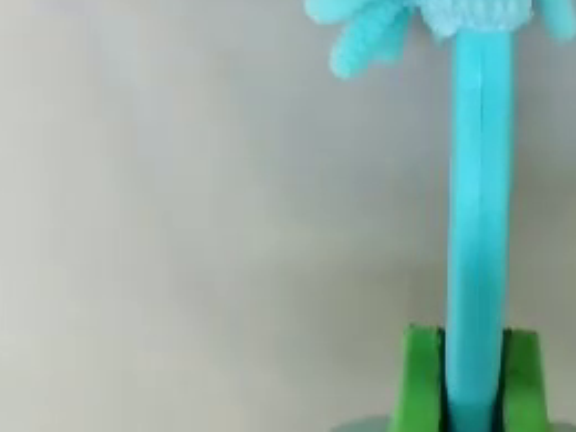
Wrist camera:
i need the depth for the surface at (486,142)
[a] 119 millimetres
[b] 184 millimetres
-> [a]
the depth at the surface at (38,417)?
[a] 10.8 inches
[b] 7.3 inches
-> [a]
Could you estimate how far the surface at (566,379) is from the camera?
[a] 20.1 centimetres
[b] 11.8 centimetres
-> [a]
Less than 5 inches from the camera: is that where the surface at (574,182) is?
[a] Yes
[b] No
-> [b]
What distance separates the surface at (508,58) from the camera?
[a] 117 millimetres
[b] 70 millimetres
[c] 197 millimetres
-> [a]
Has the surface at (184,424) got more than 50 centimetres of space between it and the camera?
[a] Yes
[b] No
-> [b]
